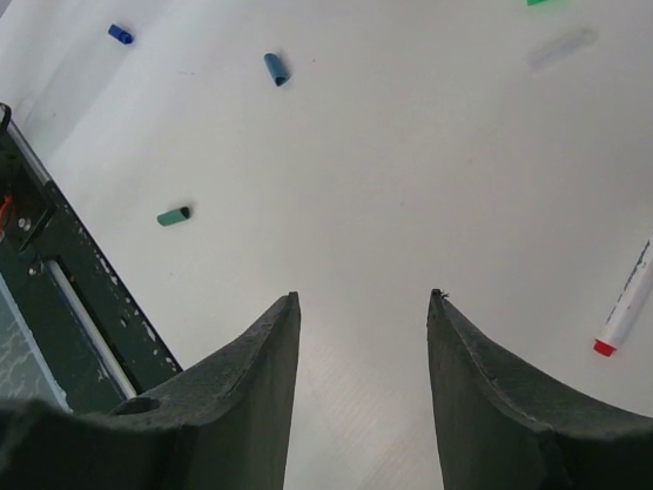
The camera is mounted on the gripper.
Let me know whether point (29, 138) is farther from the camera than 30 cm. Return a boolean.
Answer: True
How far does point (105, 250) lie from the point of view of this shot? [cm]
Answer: Approx. 53.0 cm
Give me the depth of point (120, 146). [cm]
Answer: Approx. 55.2 cm
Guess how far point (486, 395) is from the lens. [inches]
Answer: Approx. 3.1 in
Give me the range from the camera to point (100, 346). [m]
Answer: Approx. 0.503 m
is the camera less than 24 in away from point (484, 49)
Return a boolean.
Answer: True
